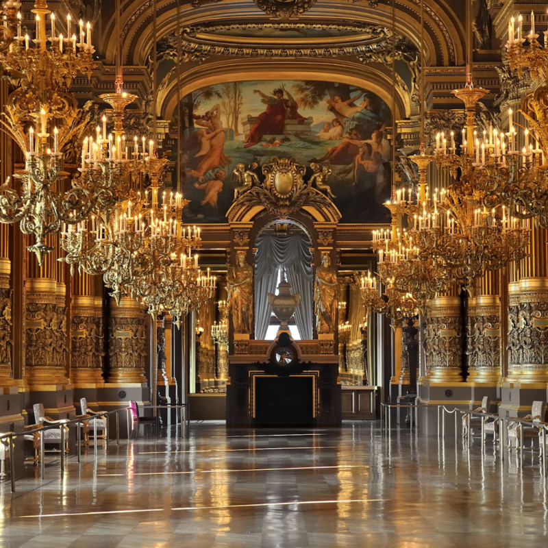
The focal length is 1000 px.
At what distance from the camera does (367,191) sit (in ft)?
110

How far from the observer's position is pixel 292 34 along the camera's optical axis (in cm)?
2950

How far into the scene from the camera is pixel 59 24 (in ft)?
64.9

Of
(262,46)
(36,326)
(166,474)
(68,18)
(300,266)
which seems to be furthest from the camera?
(300,266)

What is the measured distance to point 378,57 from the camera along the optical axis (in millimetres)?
29922

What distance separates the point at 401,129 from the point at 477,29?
6410 mm

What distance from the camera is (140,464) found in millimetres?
17625

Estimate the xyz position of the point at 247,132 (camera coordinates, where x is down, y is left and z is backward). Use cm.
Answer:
(-474, 88, -3347)

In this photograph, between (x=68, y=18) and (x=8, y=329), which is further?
(x=8, y=329)

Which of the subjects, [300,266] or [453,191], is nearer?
[453,191]

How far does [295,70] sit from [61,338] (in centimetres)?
1399

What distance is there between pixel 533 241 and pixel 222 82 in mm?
14744

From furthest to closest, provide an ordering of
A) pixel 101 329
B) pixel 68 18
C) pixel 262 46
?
pixel 262 46, pixel 101 329, pixel 68 18

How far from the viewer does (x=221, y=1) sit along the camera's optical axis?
25.5 meters

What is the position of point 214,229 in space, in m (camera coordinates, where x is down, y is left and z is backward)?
(-1.50, 1.98, -33.44)

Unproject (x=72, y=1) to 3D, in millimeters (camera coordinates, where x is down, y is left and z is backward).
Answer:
(-5908, 4362, -21672)

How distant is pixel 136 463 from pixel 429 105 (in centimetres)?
1252

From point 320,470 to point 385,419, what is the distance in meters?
16.5

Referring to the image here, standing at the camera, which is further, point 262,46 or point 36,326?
point 262,46

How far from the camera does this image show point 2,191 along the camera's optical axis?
1072cm

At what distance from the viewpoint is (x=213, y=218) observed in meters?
33.6

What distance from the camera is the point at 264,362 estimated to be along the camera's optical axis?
3338 cm

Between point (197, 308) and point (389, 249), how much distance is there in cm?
500
